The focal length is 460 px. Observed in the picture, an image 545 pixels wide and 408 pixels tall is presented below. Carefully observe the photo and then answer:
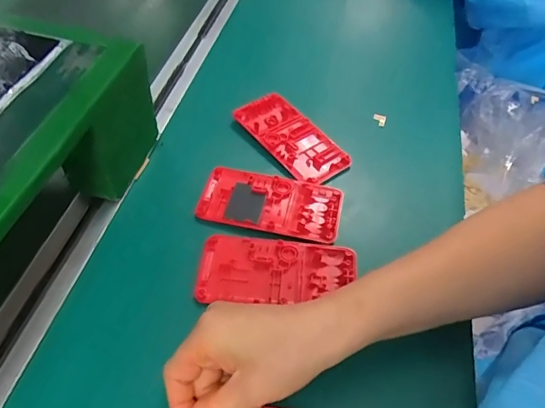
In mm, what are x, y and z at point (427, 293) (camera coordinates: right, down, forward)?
(95, 55, 278)

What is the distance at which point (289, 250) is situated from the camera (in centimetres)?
37.5

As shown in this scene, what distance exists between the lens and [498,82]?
0.81m

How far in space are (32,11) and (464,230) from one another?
2.331 feet

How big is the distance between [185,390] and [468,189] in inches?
24.20

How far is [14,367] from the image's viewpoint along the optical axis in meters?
0.31

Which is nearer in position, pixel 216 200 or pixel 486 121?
pixel 216 200

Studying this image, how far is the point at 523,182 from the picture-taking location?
714mm

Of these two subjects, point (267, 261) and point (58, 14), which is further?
point (58, 14)

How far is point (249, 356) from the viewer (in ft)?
0.86

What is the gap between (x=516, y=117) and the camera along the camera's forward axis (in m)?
0.78

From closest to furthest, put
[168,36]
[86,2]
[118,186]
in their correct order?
[118,186] → [86,2] → [168,36]

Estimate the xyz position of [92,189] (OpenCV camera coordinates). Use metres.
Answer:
(-0.152, -0.012, 0.385)

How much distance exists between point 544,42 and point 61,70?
0.81m

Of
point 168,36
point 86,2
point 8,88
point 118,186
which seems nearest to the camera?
point 8,88

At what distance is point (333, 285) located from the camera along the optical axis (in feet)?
1.18

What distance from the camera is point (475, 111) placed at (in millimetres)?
819

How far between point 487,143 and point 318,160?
49.5 centimetres

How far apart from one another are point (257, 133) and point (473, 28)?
527mm

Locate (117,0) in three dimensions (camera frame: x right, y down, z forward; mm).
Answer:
(-240, -317, 707)

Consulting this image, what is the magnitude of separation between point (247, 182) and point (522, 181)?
51.6 centimetres

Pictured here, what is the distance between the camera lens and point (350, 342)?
10.59 inches

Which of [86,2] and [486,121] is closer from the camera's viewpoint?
[86,2]
